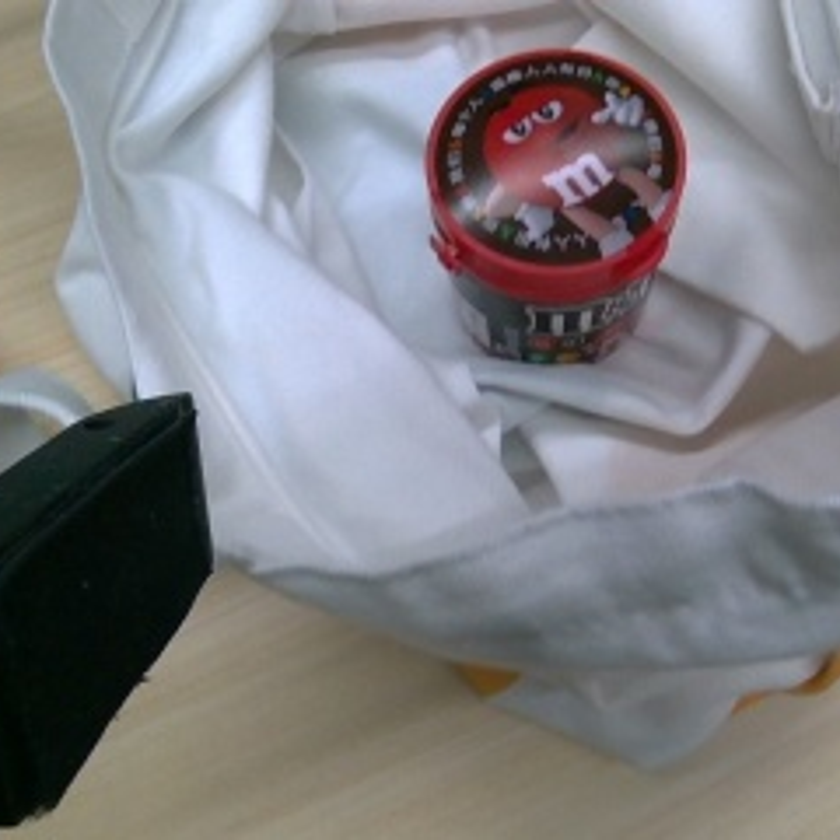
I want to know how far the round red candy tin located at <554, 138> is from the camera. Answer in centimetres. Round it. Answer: about 18 cm
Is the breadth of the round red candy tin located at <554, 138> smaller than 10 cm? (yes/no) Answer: yes
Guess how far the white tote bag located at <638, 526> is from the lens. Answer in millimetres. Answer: about 133 mm
